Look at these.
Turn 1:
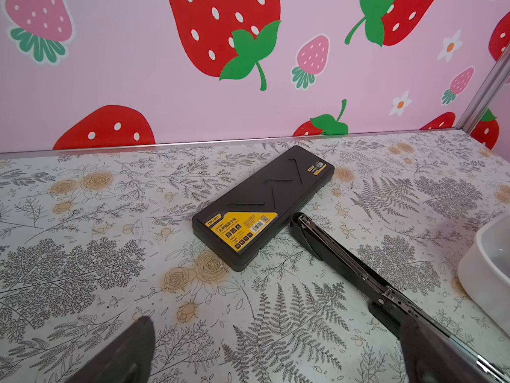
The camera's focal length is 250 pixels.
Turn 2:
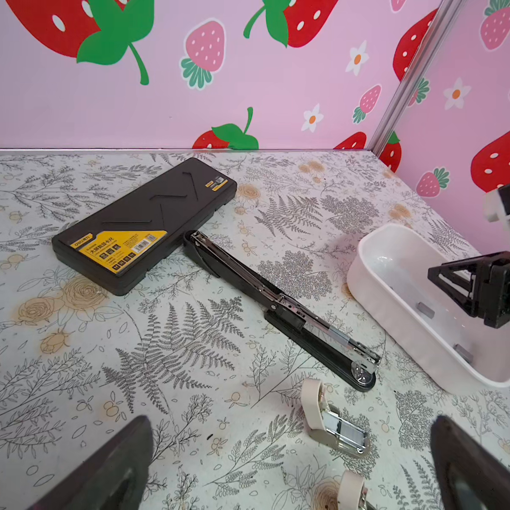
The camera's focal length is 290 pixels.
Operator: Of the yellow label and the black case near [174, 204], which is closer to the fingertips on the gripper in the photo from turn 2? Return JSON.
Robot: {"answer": "yellow label"}
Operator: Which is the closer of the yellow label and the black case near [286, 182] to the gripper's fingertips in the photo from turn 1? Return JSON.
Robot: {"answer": "yellow label"}
